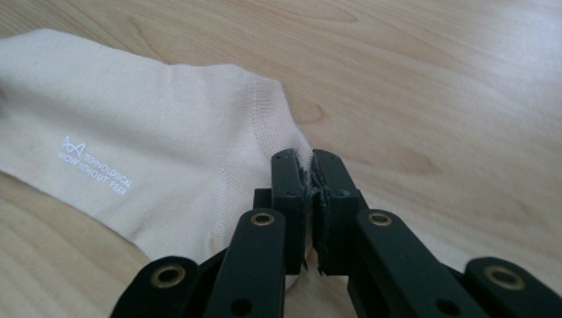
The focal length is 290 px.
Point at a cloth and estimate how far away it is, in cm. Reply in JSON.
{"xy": [143, 138], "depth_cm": 10.3}
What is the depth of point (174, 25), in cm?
17.2
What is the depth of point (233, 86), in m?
0.108
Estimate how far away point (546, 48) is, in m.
0.133
